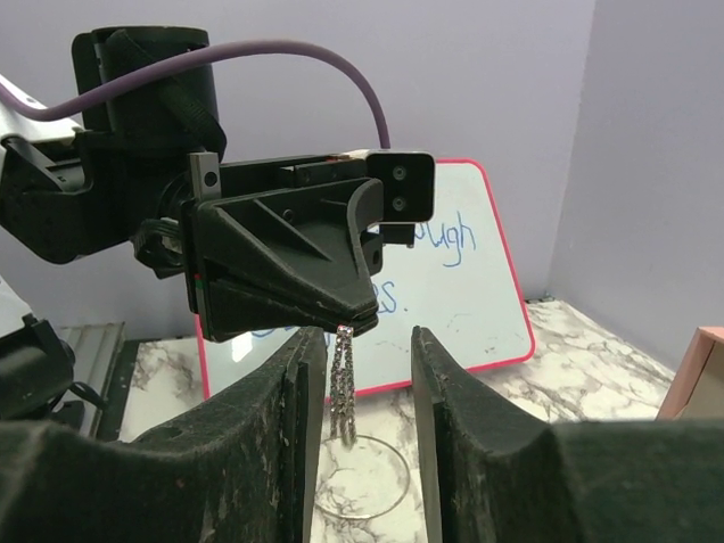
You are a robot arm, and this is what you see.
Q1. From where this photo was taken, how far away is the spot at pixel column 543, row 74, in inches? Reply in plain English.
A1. The spot at pixel column 543, row 74 sits 31 inches from the camera.

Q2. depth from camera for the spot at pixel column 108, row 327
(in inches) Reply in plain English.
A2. Looking through the camera, the spot at pixel column 108, row 327 is about 29 inches away.

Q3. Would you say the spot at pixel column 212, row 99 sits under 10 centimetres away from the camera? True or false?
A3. False.

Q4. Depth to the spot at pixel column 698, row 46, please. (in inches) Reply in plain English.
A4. The spot at pixel column 698, row 46 appears at a camera distance of 24 inches.

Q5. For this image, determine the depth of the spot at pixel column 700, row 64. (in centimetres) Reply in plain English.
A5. The range from the camera to the spot at pixel column 700, row 64 is 61 centimetres.

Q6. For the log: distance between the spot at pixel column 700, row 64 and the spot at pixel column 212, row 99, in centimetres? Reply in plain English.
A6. Straight-line distance, the spot at pixel column 700, row 64 to the spot at pixel column 212, row 99: 64 centimetres.

